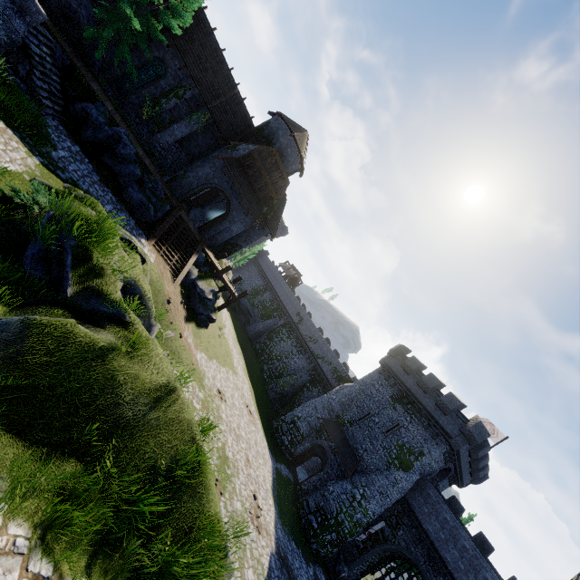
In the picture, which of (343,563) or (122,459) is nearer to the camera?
(122,459)

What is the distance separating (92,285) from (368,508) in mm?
26897

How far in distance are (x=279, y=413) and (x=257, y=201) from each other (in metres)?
26.2

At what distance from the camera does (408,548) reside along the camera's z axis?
76.9 ft

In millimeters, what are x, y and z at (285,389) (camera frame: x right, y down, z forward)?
(-532, 12939, 37812)

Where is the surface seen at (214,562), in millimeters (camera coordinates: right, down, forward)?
(-1515, 5451, 5805)

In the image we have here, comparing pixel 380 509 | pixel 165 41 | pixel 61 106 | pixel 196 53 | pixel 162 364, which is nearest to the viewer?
pixel 162 364

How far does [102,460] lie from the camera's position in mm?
4742

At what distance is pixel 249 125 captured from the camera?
25938 millimetres

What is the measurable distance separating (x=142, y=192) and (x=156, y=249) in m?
3.50

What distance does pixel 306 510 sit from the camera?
2447 centimetres

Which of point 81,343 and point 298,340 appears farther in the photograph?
point 298,340

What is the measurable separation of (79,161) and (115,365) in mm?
13713

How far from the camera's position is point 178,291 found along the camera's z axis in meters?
19.5

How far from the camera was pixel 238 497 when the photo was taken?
15.4 meters

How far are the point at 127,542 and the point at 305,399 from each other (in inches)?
1328

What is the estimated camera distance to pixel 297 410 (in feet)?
104

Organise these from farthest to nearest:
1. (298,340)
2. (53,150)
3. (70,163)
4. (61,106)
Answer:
1. (298,340)
2. (61,106)
3. (70,163)
4. (53,150)

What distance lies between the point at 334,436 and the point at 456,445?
1041cm

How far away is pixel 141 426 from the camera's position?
5.70 meters

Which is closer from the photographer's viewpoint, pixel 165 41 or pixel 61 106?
pixel 61 106

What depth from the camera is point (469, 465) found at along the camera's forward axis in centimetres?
2722

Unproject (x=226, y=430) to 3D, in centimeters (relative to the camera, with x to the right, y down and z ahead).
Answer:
(-408, 900, 1852)
